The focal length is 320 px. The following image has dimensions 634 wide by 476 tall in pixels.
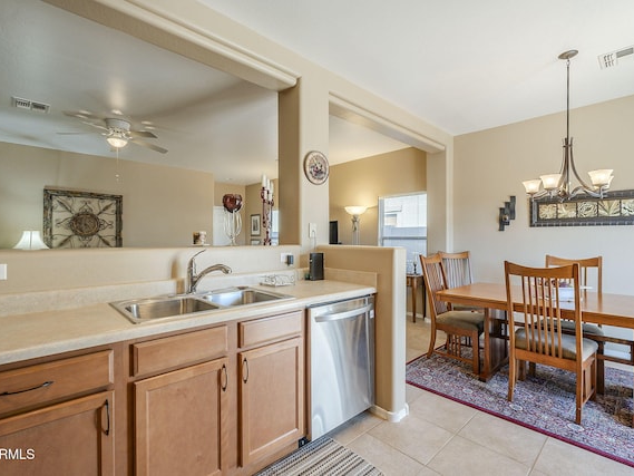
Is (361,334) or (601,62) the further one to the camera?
(601,62)

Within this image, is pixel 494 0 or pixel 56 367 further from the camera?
pixel 494 0

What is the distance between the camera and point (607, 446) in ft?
6.25

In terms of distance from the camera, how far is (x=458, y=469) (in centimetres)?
174

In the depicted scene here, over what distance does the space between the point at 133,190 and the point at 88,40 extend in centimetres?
368

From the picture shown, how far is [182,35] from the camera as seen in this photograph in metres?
1.93

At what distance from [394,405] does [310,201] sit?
1.66m

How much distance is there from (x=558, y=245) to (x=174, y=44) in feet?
14.3

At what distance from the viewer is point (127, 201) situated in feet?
18.0

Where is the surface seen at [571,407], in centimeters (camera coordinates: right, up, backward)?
(185, -123, -233)

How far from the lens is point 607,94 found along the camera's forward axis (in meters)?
3.31

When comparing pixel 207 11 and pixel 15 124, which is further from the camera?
pixel 15 124

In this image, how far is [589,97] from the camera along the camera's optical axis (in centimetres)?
339

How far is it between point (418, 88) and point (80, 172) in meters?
5.27

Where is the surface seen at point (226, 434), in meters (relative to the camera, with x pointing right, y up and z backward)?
(-0.43, -0.94, -1.50)

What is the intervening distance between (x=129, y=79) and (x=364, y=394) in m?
3.31

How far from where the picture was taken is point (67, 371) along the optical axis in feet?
3.64

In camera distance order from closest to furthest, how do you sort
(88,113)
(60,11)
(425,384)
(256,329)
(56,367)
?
1. (56,367)
2. (256,329)
3. (60,11)
4. (425,384)
5. (88,113)

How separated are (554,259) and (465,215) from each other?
1.44 meters

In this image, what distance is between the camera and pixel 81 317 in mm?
1408

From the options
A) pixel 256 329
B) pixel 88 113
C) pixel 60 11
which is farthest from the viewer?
pixel 88 113

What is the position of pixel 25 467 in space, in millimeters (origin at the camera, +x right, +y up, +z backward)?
(-975, -766, -1034)

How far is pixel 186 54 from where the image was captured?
210 centimetres
